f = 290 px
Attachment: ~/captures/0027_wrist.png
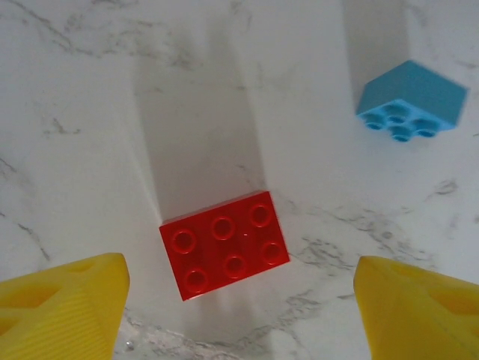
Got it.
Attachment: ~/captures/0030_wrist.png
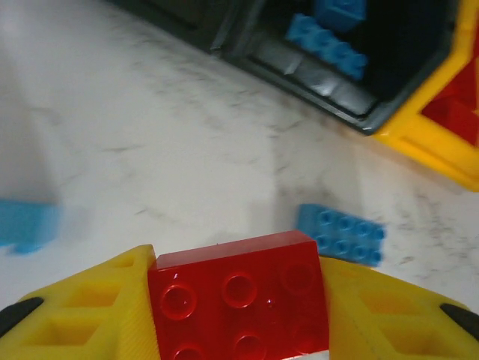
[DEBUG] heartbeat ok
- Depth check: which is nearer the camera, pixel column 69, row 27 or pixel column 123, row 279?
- pixel column 123, row 279
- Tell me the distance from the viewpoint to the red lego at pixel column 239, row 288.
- approximately 7.7 cm
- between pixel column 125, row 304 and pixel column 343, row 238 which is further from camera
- pixel column 343, row 238
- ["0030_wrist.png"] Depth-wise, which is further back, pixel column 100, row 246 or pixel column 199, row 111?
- pixel column 199, row 111
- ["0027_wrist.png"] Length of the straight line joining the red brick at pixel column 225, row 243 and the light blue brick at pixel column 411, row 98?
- approximately 9.8 cm
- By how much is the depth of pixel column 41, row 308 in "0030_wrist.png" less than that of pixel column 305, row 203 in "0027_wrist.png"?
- 8.5 cm
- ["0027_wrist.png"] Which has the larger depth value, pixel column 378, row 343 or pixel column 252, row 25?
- pixel column 252, row 25
